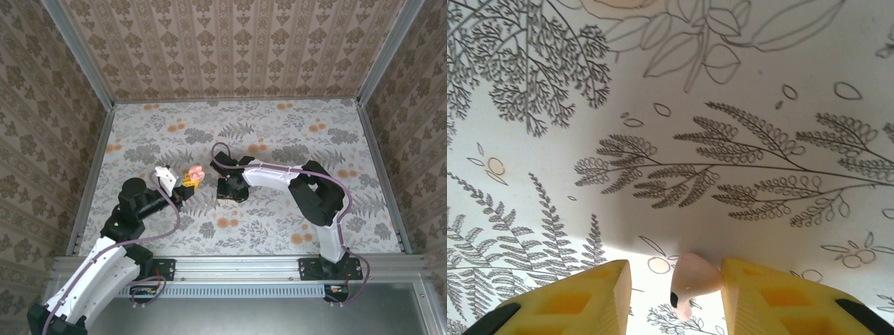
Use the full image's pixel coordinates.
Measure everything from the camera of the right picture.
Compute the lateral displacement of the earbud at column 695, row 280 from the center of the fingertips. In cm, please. 0.6 centimeters to the right
